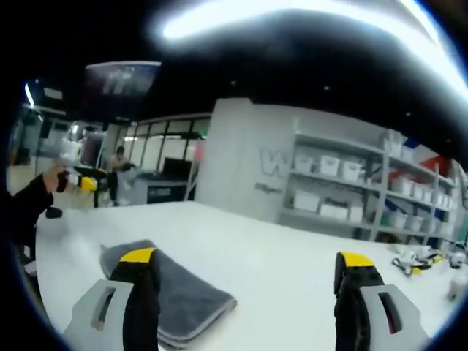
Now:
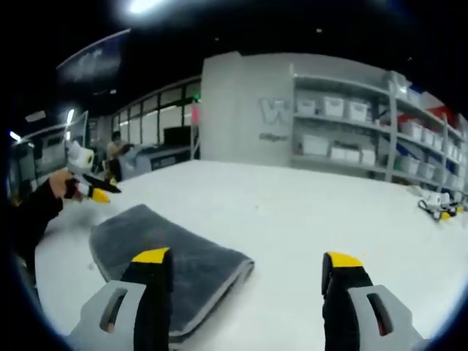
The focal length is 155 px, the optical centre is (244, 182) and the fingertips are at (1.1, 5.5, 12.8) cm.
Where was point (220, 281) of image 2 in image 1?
[211, 310]
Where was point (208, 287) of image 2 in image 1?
[203, 312]
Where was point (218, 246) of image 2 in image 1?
[211, 287]
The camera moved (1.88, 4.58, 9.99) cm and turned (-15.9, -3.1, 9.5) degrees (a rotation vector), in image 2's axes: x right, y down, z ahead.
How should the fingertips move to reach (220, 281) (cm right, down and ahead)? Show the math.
Same point in image 1: (211, 310)
Lens distortion: too large to triangulate
Depth ≈ 16.4 cm
Right of the camera ≈ -3.0 cm
Down from the camera ≈ 12.4 cm
From the fingertips = (right, down, depth) - fingertips = (-3.0, 12.4, 16.4) - (1.1, 5.5, 12.8) = (-4.1, 6.9, 3.6) cm
Between the fingers? no
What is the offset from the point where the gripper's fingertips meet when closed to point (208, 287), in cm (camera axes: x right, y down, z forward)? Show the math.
Same point in image 1: (203, 312)
Lens distortion: too large to triangulate
Depth ≈ 15.4 cm
Right of the camera ≈ -4.3 cm
Down from the camera ≈ 12.7 cm
From the fingertips = (right, down, depth) - fingertips = (-4.3, 12.7, 15.4) - (1.1, 5.5, 12.8) = (-5.4, 7.2, 2.6) cm
Between the fingers? no
